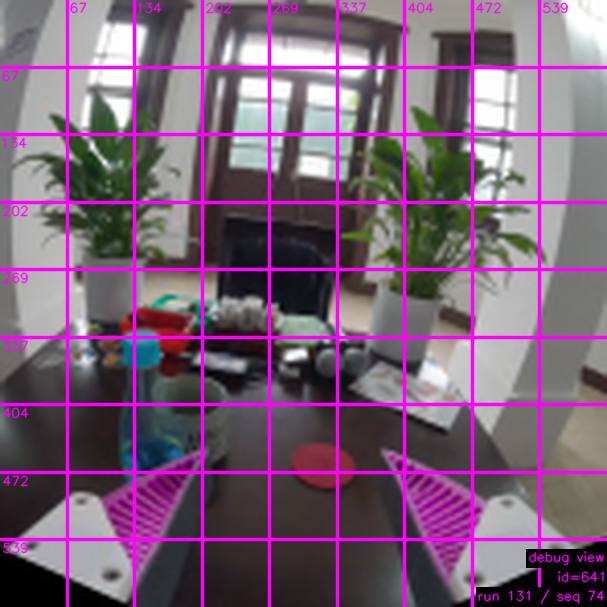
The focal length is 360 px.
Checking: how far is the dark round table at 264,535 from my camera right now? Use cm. 34.2
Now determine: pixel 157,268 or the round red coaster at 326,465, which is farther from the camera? pixel 157,268
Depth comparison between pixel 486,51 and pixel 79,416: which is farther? pixel 486,51
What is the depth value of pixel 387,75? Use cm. 296.1
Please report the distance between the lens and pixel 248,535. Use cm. 33.8
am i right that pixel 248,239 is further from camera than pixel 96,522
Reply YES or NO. YES
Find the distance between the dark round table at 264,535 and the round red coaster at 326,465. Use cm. 14.2
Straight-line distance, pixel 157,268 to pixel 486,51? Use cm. 427.0
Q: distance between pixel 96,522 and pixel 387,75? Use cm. 381.5
